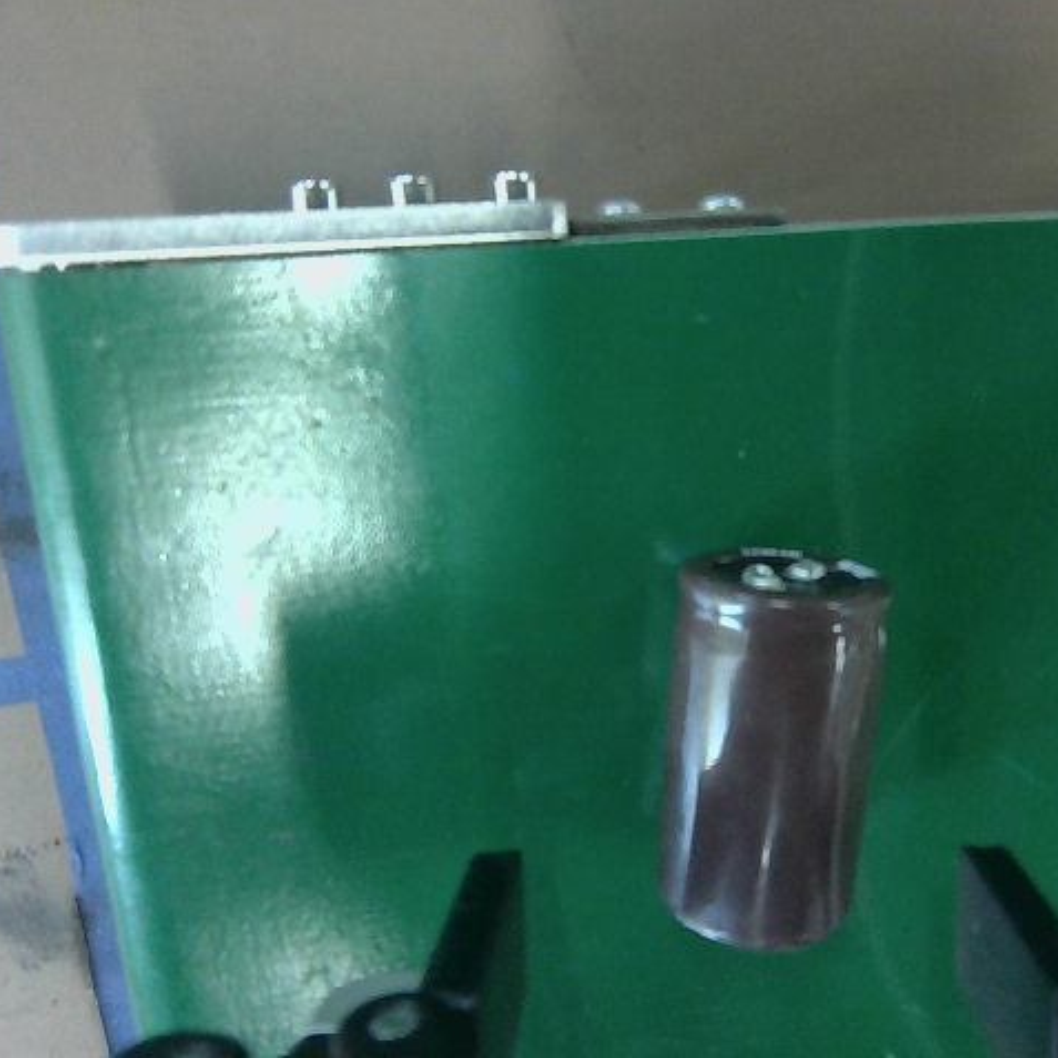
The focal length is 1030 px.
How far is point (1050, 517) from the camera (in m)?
0.170
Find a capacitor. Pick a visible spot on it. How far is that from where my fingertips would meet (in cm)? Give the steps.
Where the fingertips would meet: pixel (735, 897), depth ≈ 16.0 cm
Capacitor: pixel (779, 642), depth ≈ 13.1 cm
Ahead = object depth − fingertip depth = 13.1 − 16.0 = -2.9 cm
Right of the fingertips ≈ 0.4 cm
Down from the fingertips ≈ -4.3 cm
Distance = √(ahead² + right² + down²) = √((-2.9)² + 0.4² + (-4.3)²) = 5.2 cm
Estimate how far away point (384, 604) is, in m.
0.155
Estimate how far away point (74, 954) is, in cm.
22.9
